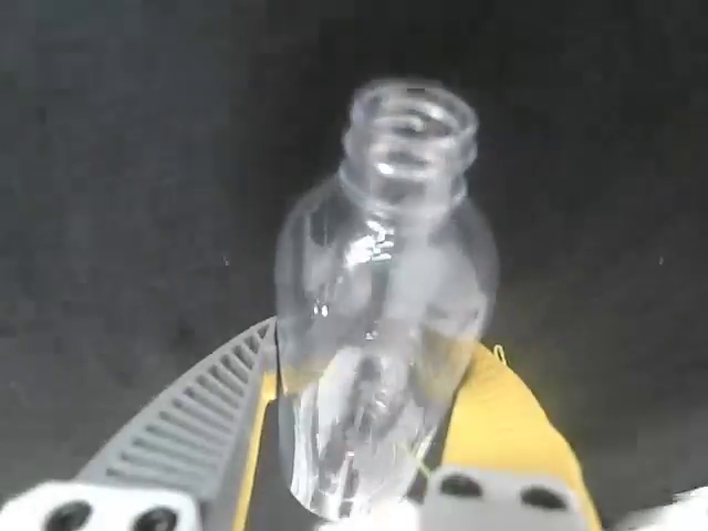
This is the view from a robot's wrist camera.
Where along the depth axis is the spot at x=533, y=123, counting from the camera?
Estimated at 101 millimetres.

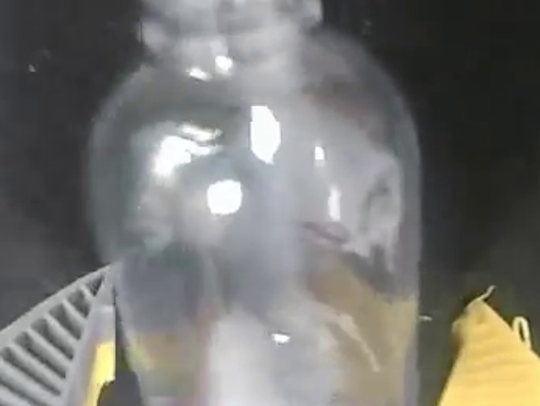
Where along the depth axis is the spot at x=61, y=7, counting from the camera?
Estimated at 99 millimetres.

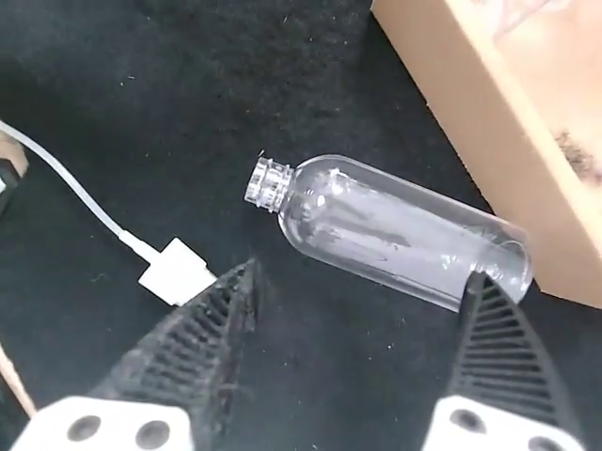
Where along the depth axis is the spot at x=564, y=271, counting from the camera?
Estimated at 173 millimetres.

